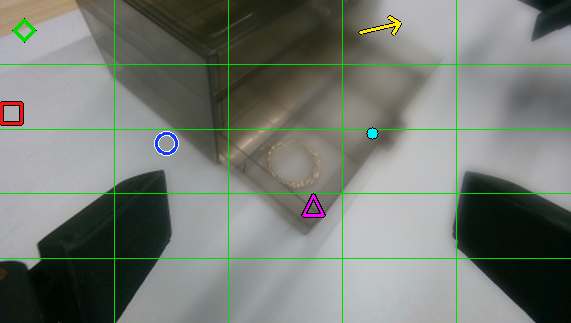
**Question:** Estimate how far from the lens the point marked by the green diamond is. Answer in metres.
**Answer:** 0.267

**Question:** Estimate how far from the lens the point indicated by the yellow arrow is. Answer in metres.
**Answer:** 0.361

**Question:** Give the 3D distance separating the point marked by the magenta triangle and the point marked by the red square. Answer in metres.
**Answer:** 0.243

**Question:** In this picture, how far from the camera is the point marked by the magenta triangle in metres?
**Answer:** 0.226

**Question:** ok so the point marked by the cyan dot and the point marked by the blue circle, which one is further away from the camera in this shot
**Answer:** point marked by the cyan dot

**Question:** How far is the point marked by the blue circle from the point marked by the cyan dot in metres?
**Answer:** 0.179

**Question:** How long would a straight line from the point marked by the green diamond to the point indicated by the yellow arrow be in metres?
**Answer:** 0.396

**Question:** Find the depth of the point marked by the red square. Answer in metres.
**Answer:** 0.224

